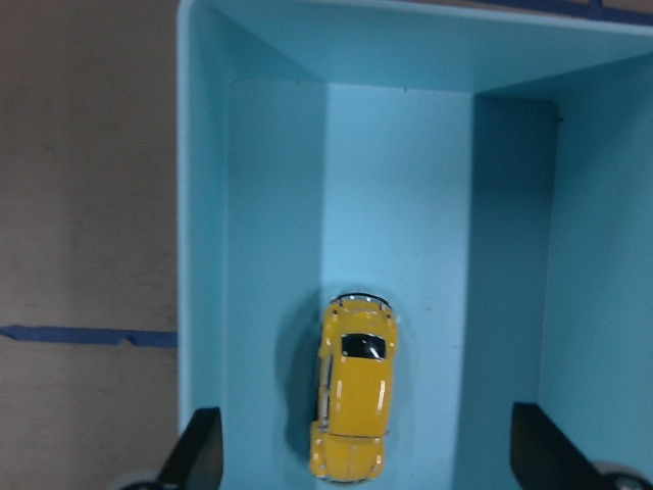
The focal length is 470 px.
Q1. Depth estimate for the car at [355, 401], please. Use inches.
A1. Around 10.8 in.

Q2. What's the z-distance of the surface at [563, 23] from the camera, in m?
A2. Around 0.218 m.

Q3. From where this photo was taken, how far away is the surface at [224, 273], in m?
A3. Around 0.295 m.

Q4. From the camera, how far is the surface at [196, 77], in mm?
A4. Around 206 mm.

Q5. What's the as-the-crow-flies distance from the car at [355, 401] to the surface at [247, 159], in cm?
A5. Around 15.9 cm.

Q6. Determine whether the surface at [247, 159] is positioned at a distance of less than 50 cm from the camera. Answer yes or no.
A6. Yes.

